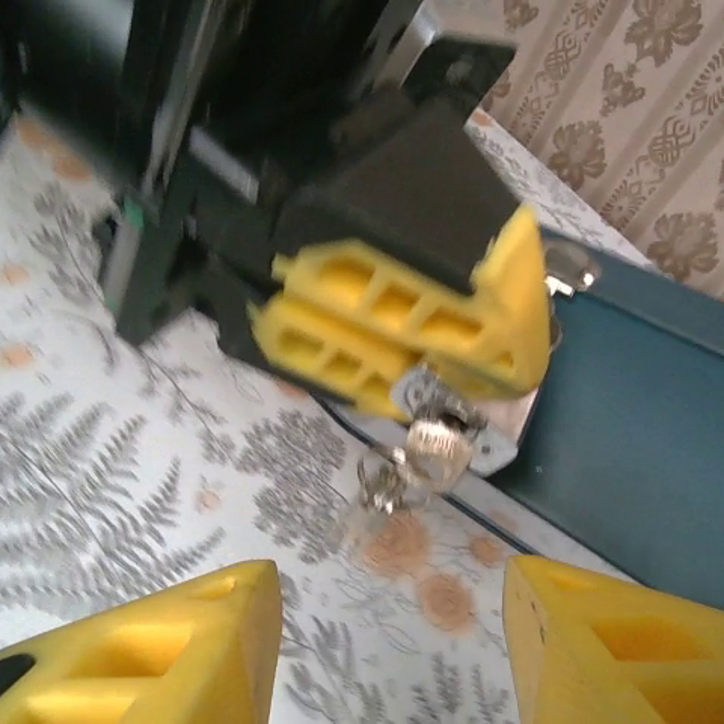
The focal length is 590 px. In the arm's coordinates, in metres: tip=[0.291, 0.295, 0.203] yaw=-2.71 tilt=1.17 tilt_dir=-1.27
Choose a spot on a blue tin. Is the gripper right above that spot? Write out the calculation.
Blue tin: pixel (668, 453)
Where the gripper would land: below the picture
Gap right in the picture ≈ 0.076 m
Gap up in the picture ≈ 0.044 m
Picture right, in the arm's axes = (cos(yaw), sin(yaw)) = (cos(-2.71), sin(-2.71)) = (-0.908, -0.418)
Picture up, in the arm's axes = (-sin(yaw), cos(yaw)) = (0.418, -0.908)
Move = gap right · picture right + gap up · picture up = 0.076 · (-0.908, -0.418) + 0.044 · (0.418, -0.908) = (-0.051, -0.072) m
Target = tip + move = (0.291, 0.295) + (-0.051, -0.072) = (0.240, 0.223) m
Distance to move = √((-0.051)² + (-0.072)²) = 0.088 m
Lined up (within 0.02 m)? 0.088 ≥ 0.02, so no
